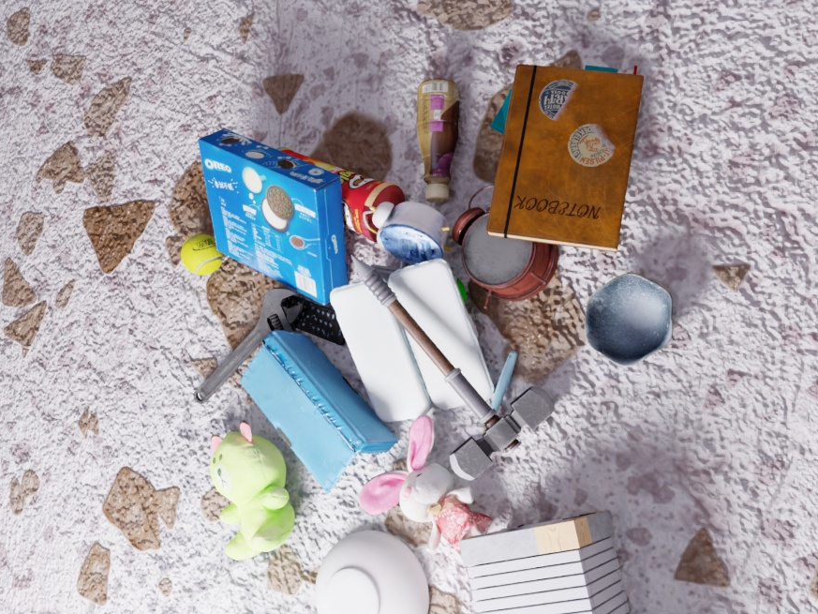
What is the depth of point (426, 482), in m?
1.094
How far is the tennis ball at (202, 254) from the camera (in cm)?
138.1
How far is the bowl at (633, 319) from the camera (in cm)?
104.5
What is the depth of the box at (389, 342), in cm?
115.7
